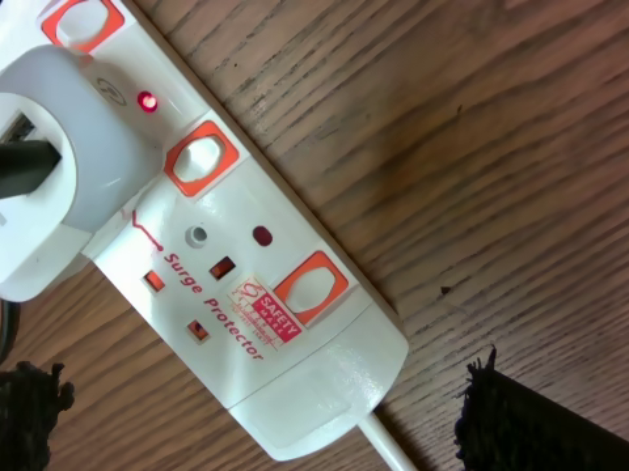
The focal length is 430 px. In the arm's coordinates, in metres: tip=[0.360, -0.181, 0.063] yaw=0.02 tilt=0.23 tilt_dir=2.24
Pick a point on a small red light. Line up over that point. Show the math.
Small red light: at (146, 100)
Spot straight below the gripper: (283, 306)
Gap right in the picture ≈ -0.044 m
Gap up in the picture ≈ 0.065 m
Picture right, in the arm's axes = (cos(yaw), sin(yaw)) = (cos(0.02), sin(0.02)) = (1.000, 0.020)
Picture up, in the arm's axes = (-sin(yaw), cos(yaw)) = (-0.020, 1.000)
Move = gap right × picture right + gap up × picture up = -0.044 × (1.000, 0.020) + 0.065 × (-0.020, 1.000) = (-0.045, 0.064) m
Target = tip + move = (0.360, -0.181) + (-0.045, 0.064) = (0.315, -0.117) m
Length of the move = √((-0.045)² + 0.064²) = 0.078 m
Lined up before moving (within 0.02 m)? 0.078 ≥ 0.02, so no
